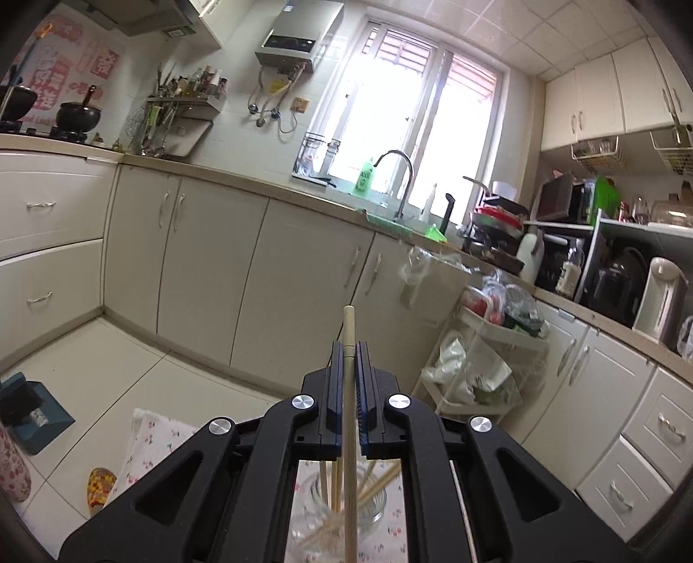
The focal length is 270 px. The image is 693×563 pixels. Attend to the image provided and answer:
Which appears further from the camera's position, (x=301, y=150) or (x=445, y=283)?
(x=301, y=150)

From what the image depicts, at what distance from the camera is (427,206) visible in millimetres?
1445

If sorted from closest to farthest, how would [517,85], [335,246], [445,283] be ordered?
[445,283], [335,246], [517,85]

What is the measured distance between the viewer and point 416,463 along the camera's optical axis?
0.054 meters

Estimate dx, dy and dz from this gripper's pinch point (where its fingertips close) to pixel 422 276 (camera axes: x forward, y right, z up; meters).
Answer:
(0.660, 0.238, 0.052)

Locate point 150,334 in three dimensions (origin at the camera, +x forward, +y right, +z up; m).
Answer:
(0.952, -0.872, -0.239)

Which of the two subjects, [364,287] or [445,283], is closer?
[445,283]

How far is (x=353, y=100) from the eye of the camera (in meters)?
1.373

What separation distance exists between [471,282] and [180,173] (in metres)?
1.131

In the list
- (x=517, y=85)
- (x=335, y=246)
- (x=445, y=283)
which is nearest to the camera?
(x=445, y=283)

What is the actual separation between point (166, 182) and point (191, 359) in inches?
29.48

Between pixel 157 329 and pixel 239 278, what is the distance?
19.63 inches

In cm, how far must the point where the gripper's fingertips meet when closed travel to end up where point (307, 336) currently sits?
85.4

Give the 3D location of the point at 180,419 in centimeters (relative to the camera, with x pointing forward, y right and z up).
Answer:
(69.8, -56.0, -46.9)

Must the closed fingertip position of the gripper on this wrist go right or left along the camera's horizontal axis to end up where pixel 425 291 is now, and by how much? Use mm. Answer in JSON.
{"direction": "right", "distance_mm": 251}

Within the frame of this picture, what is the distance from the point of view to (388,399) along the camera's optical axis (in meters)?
0.081

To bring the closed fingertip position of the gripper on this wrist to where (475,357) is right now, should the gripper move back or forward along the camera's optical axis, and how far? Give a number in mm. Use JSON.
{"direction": "forward", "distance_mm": 614}

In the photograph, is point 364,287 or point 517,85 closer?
point 364,287

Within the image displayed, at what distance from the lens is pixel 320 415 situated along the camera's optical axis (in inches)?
3.03

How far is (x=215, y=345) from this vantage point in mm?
967

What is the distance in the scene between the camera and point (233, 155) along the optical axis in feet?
4.242

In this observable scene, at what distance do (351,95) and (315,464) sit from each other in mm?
1766

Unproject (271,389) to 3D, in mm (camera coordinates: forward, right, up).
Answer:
(1019, -304, -448)

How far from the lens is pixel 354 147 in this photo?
1.446 meters

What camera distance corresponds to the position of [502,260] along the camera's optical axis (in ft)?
3.083

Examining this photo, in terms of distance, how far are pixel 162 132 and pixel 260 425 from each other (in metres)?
1.684

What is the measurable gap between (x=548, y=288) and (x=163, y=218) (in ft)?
5.623
